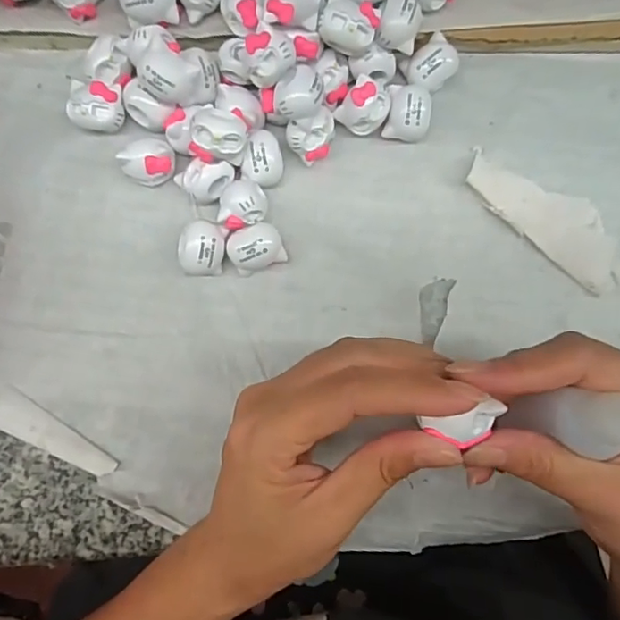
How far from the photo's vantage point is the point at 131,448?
0.846 feet

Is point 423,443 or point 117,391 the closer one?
point 423,443

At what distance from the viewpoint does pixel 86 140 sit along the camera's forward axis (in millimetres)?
268

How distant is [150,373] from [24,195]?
0.10 m

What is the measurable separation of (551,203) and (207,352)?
0.602 feet

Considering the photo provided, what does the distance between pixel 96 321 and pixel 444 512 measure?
18.9 cm

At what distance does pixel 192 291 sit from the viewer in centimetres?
26.3

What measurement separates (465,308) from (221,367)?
4.77 inches

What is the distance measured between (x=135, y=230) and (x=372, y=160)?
0.399ft

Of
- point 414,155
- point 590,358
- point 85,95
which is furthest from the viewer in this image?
point 414,155

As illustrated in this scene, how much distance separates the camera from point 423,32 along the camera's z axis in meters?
0.27

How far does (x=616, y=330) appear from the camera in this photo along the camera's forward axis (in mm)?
272

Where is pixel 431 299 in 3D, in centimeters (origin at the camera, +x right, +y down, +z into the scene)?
(6.0, -0.5, 27.2)

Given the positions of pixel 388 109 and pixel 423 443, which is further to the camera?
pixel 388 109

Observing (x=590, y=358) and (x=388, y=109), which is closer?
(x=590, y=358)

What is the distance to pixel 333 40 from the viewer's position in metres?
0.24

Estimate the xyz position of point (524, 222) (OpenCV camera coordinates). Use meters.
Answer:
(0.106, -0.043, 0.270)

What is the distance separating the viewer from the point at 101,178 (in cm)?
26.7

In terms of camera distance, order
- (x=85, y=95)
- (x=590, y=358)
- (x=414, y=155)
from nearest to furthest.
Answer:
(x=590, y=358)
(x=85, y=95)
(x=414, y=155)

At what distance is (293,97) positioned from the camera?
239 millimetres

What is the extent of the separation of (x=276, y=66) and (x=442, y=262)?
0.388ft

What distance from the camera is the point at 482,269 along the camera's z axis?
27.0 cm

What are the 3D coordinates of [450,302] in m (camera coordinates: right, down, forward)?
(0.069, -0.004, 0.268)
